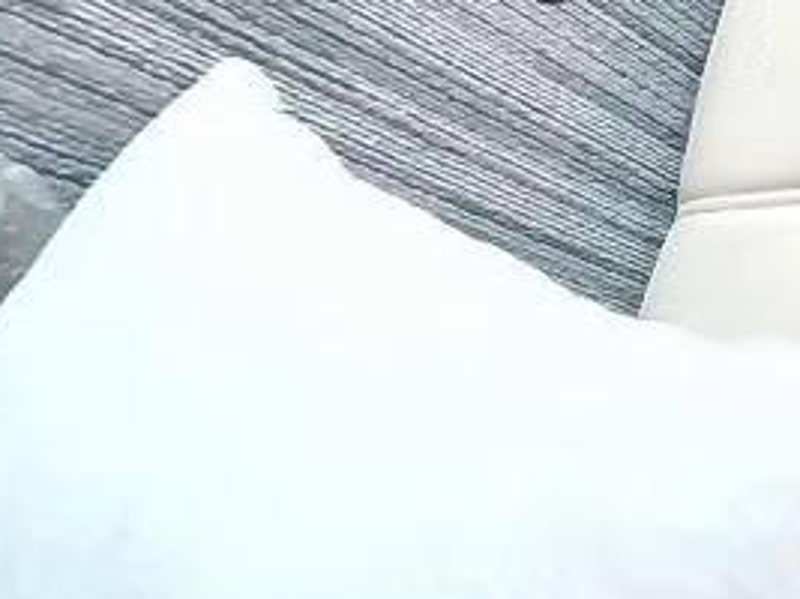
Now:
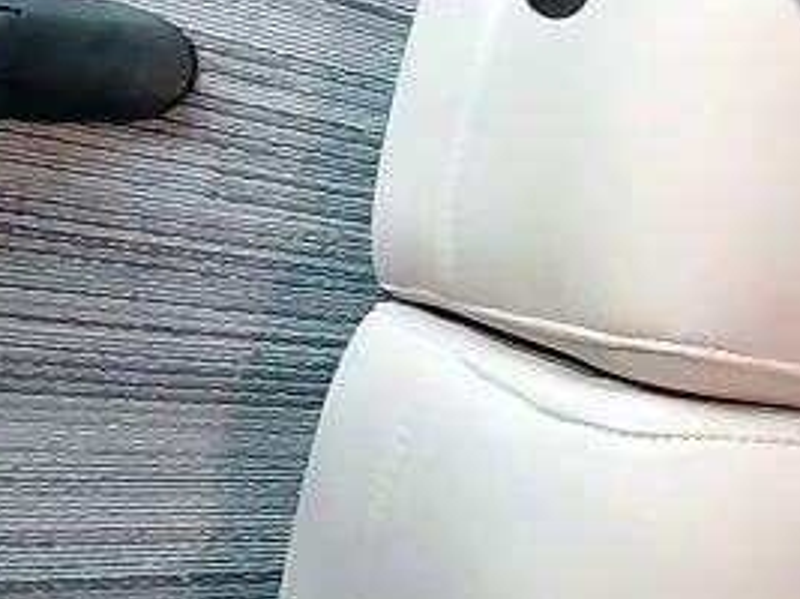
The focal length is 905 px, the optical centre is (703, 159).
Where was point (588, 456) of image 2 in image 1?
out of view
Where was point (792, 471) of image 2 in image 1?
out of view
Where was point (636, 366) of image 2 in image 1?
out of view
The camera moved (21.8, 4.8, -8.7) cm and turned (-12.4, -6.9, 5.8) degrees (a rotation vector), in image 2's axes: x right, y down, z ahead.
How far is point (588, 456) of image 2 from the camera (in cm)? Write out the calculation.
In image 1: out of view, so can't triangulate
Estimated depth ≈ 30.5 cm
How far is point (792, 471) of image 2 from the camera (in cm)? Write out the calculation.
In image 1: out of view, so can't triangulate
Estimated depth ≈ 30.1 cm
